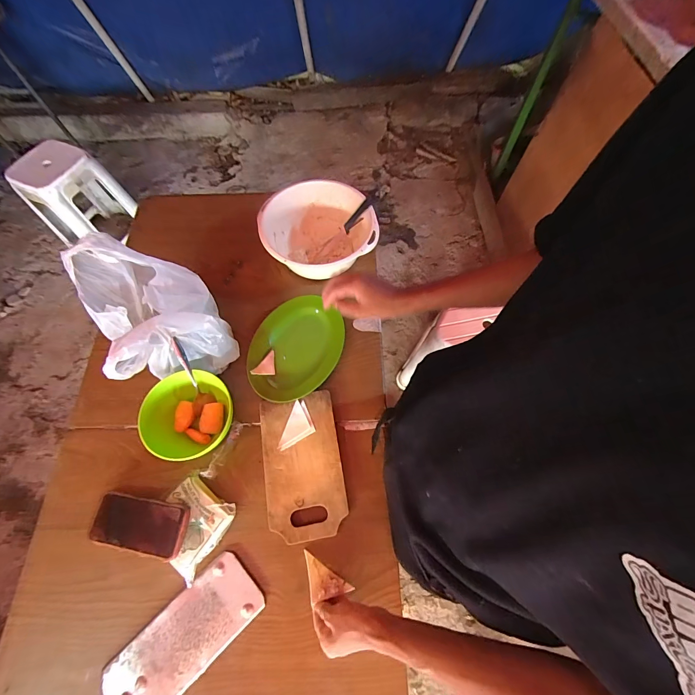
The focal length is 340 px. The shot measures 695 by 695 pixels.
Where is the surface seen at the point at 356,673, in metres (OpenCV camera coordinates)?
(0.014, 0.486, 0.507)

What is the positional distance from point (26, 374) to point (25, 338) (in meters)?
0.188

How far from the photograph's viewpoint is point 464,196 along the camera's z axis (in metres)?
1.967

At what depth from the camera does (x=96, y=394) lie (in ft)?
2.182

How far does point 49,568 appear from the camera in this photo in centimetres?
54.6

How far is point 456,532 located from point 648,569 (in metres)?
0.188

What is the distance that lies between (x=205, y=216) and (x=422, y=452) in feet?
2.571

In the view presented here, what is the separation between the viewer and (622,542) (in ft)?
0.525

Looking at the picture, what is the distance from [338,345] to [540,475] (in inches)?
20.87

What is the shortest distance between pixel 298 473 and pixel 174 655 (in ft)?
1.006

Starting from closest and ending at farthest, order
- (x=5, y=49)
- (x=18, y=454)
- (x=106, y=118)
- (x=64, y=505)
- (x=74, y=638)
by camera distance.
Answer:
(x=74, y=638) < (x=64, y=505) < (x=18, y=454) < (x=5, y=49) < (x=106, y=118)

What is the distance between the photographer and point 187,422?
2.043 ft

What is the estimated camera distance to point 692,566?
0.131 m

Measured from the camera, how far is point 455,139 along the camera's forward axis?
220.5 centimetres

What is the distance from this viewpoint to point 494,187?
1.765m

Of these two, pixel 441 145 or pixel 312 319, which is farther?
pixel 441 145

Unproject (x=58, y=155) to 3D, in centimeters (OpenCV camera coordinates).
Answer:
(-121.3, -80.6, 142.6)

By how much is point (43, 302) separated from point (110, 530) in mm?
1631

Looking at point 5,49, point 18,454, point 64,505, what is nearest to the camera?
point 64,505

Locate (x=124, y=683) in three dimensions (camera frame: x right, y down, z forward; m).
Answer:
(-0.322, 0.485, 0.491)

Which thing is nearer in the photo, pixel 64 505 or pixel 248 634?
pixel 248 634

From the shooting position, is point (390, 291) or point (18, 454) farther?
point (18, 454)

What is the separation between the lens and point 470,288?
48.7 cm
